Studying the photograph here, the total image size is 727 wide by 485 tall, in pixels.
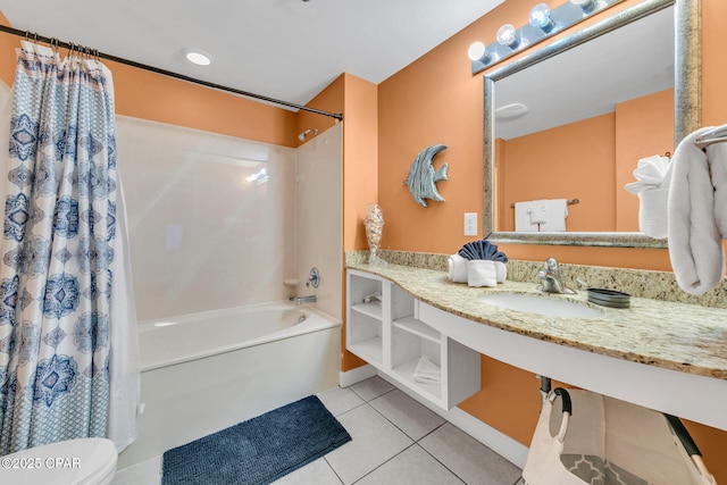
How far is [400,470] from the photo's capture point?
49.8 inches

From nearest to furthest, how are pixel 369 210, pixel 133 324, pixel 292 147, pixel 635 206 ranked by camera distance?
1. pixel 635 206
2. pixel 133 324
3. pixel 369 210
4. pixel 292 147

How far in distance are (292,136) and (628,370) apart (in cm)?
284

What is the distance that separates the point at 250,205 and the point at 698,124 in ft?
8.83

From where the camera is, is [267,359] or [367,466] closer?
[367,466]

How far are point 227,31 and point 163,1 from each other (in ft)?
1.02

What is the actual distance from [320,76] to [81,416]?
237 cm

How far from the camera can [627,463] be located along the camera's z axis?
0.81 meters

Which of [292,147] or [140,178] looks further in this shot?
[292,147]

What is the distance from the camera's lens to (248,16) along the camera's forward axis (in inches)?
57.9

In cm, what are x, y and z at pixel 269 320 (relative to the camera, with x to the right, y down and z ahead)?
(-86, 72, 241)

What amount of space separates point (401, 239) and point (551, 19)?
1.38 metres

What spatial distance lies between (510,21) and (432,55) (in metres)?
0.51

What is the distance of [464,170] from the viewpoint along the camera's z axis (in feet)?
5.13

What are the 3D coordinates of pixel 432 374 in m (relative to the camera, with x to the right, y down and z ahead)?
(0.38, 0.73, 1.45)

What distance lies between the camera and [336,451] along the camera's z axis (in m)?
1.38

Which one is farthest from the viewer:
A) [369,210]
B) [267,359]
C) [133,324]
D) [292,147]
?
[292,147]

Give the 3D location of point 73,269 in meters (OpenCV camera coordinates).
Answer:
(-1.22, 0.11, 1.11)

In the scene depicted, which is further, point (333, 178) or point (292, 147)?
point (292, 147)

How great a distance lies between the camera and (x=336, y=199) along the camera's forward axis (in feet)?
6.73

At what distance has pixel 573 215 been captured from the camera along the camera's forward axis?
3.76 ft

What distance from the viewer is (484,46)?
4.77 feet

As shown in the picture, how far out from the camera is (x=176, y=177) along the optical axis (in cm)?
214
